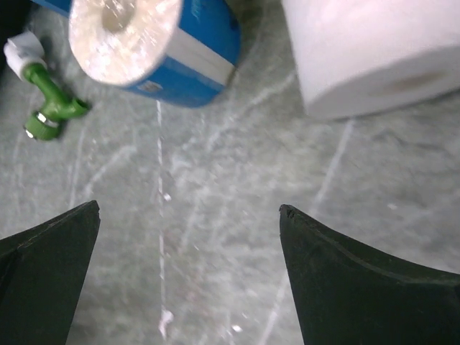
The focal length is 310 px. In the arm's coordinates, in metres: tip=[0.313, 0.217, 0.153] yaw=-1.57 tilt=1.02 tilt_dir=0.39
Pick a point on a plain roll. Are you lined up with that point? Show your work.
Plain roll: at (387, 53)
Where the gripper would land if lowered vertically: (280, 197)
Error right in the image ≈ 0.083 m
Error up in the image ≈ 0.071 m
Image right, in the arm's axes = (cos(yaw), sin(yaw)) = (cos(-1.57), sin(-1.57)) = (0.001, -1.000)
Image up, in the arm's axes = (-sin(yaw), cos(yaw)) = (1.000, 0.001)
Move = error right × image right + error up × image up = 0.083 × (0.001, -1.000) + 0.071 × (1.000, 0.001) = (0.071, -0.083) m
New position = tip + move = (0.313, 0.217) + (0.071, -0.083) = (0.384, 0.134) m
Distance to move = √(0.071² + (-0.083)²) = 0.109 m
Lined up (within 0.02 m)? 0.109 ≥ 0.02, so no
